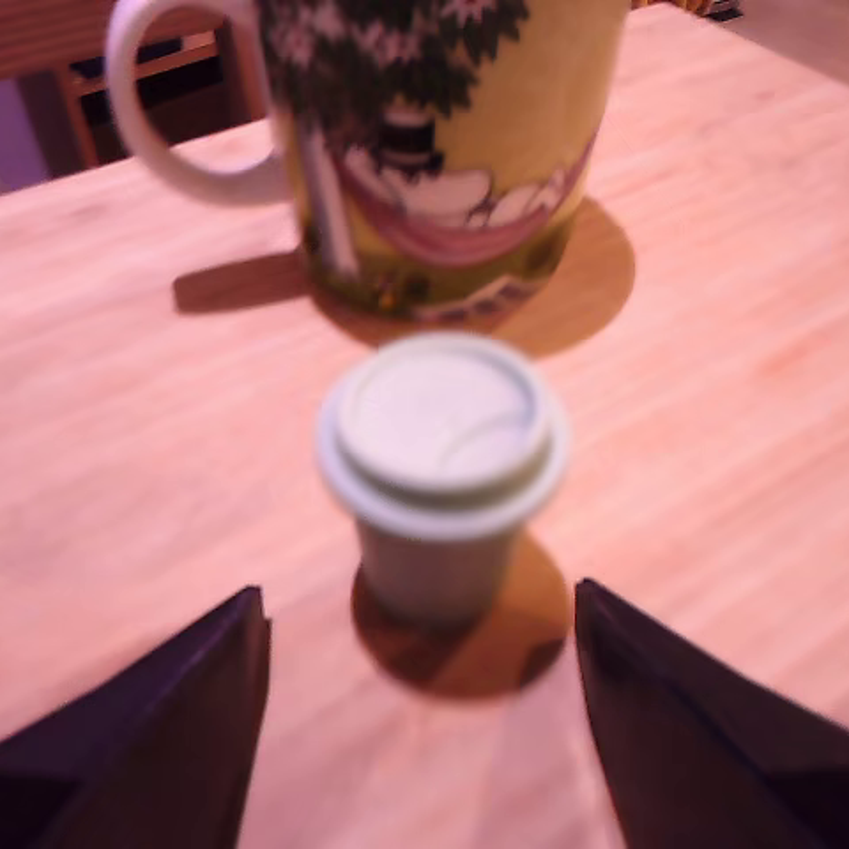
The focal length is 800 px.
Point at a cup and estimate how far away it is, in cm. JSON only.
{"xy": [443, 434], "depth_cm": 10.8}
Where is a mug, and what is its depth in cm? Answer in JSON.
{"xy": [435, 119], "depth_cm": 14.8}
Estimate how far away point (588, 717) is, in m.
0.124
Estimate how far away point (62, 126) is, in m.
1.071
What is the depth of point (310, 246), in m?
0.189
